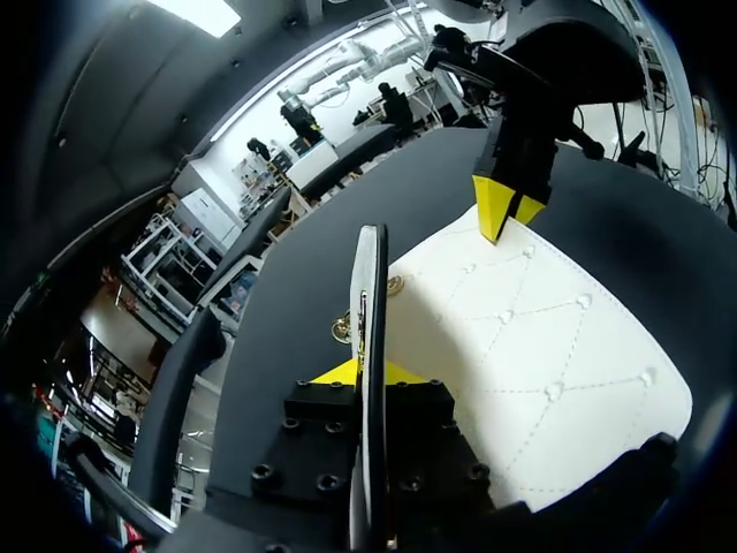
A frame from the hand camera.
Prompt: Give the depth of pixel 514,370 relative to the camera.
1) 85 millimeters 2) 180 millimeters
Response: 1)

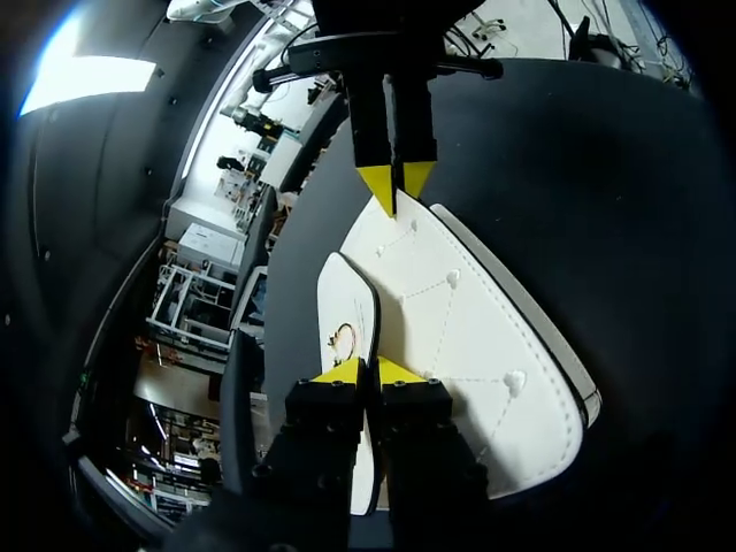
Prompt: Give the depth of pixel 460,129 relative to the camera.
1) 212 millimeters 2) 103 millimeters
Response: 1)

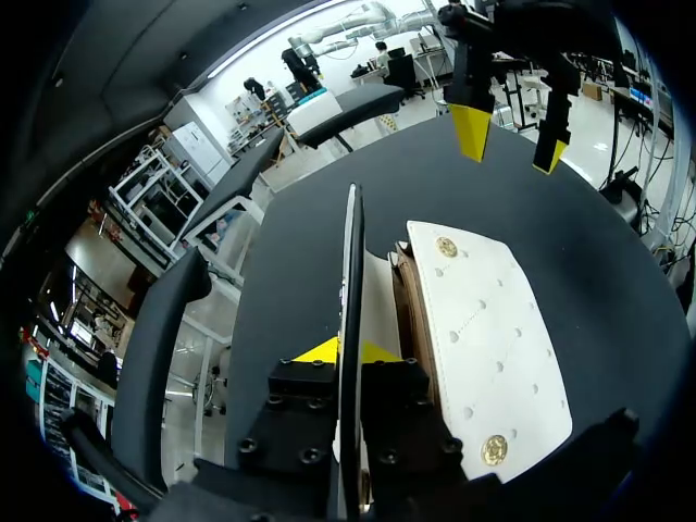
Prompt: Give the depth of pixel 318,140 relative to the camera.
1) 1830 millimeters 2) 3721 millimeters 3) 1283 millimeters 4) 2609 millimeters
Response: 3)

